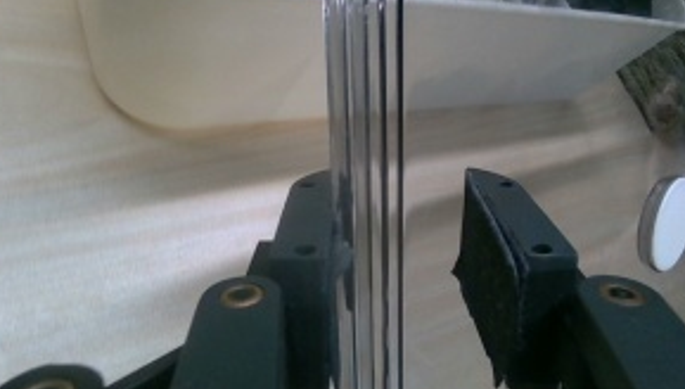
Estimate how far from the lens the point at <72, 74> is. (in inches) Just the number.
7.0

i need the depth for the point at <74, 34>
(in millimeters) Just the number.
184

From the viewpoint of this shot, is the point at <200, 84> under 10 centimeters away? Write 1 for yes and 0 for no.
0

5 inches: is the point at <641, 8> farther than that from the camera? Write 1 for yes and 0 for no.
1

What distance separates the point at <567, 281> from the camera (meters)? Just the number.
0.072

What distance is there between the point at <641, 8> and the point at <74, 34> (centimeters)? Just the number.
25.9

